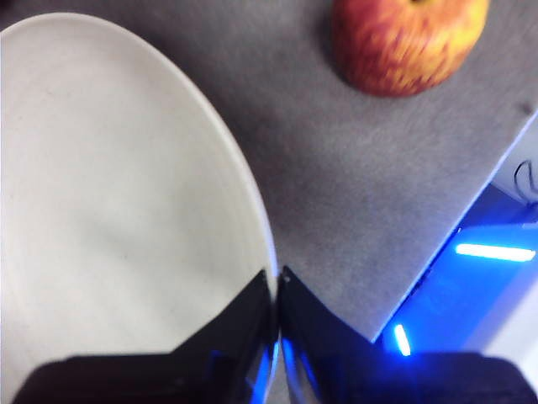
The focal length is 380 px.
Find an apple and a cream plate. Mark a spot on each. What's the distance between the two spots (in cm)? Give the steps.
Apple: pixel (408, 42), depth ≈ 16.2 cm
Cream plate: pixel (109, 211), depth ≈ 18.2 cm
Difference in the image plane ≈ 15.3 cm
Depth difference = 18.2 - 16.2 = 2.0 cm
Distance = √(difference in the image plane² + depth difference²) = √(15.3² + 2.0²) = 15.4 cm
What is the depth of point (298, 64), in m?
0.228
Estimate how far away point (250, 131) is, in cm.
23.1
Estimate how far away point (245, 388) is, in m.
0.082
